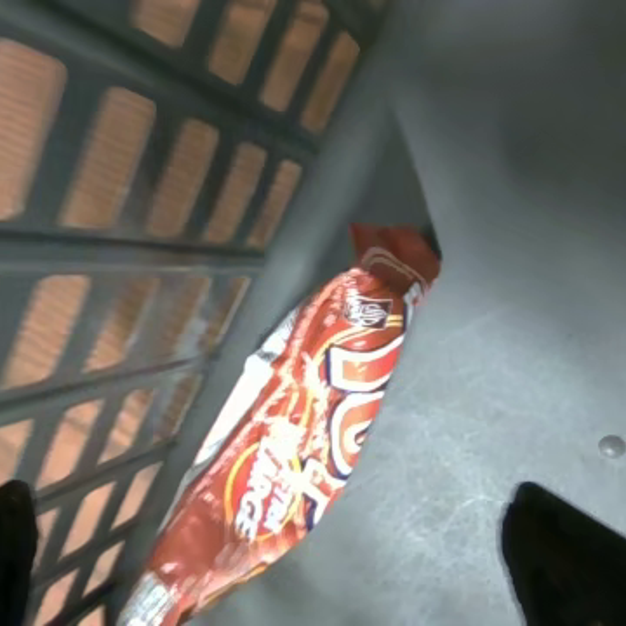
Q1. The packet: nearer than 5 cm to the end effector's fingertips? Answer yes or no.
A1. No.

